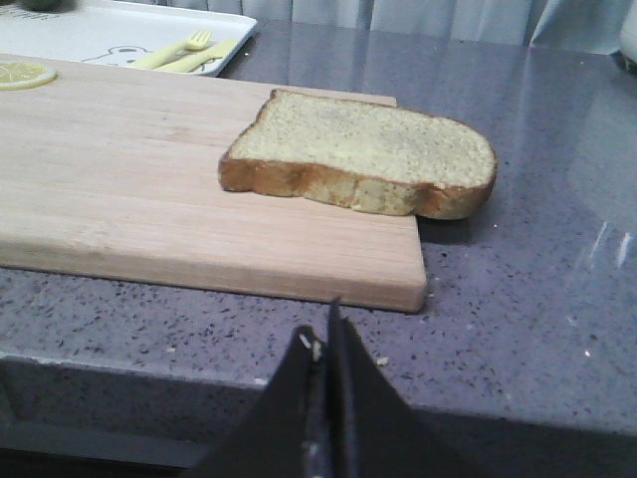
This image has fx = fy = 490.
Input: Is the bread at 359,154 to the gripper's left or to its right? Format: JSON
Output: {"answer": "right"}
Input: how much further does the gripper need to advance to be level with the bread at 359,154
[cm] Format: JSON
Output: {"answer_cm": 15.9}
